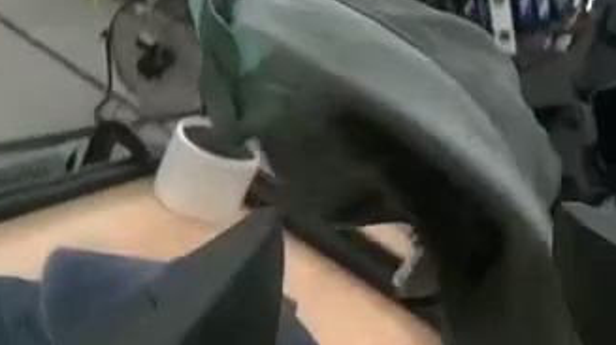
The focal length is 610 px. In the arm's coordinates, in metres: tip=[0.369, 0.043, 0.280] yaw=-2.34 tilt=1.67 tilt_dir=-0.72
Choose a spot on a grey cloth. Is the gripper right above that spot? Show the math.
Grey cloth: at (385, 110)
Spot straight below the gripper: below the picture
Error right in the picture ≈ -0.010 m
Error up in the picture ≈ 0.026 m
Picture right, in the arm's axes = (cos(yaw), sin(yaw)) = (cos(-2.34), sin(-2.34)) = (-0.696, -0.718)
Picture up, in the arm's axes = (-sin(yaw), cos(yaw)) = (0.718, -0.696)
Move = error right × picture right + error up × picture up = -0.010 × (-0.696, -0.718) + 0.026 × (0.718, -0.696) = (0.026, -0.011) m
New position = tip + move = (0.369, 0.043) + (0.026, -0.011) = (0.395, 0.032) m
Length of the move = √(0.026² + (-0.011)²) = 0.028 m
Lined up (within 0.02 m)? 0.028 ≥ 0.02, so no
